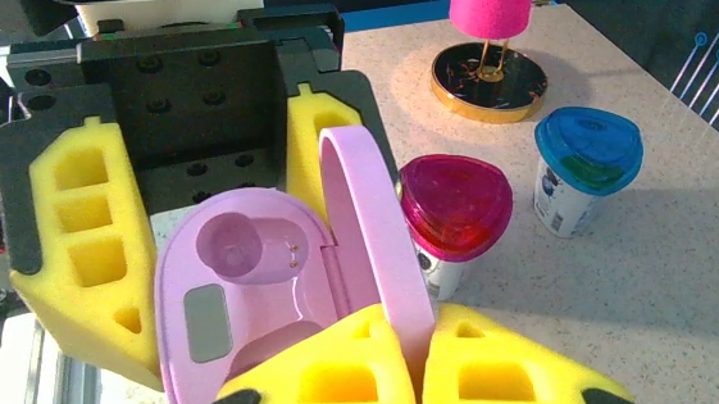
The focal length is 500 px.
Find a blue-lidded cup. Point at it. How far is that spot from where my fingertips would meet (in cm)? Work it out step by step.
Where the fingertips would meet: at (419, 335), depth: about 9.3 cm
Blue-lidded cup: at (591, 149), depth: about 44.9 cm
Ahead = object depth - fingertip depth = 44.9 - 9.3 = 35.6 cm
Right of the fingertips: about 15.9 cm
Down from the fingertips: about -3.4 cm
Total distance = sqrt(ahead^2 + right^2 + down^2) = sqrt(35.6^2 + 15.9^2 + (-3.4)^2) = 39.1 cm
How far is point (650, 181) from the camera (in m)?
0.573
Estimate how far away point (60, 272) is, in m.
0.106
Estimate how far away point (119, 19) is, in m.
0.144
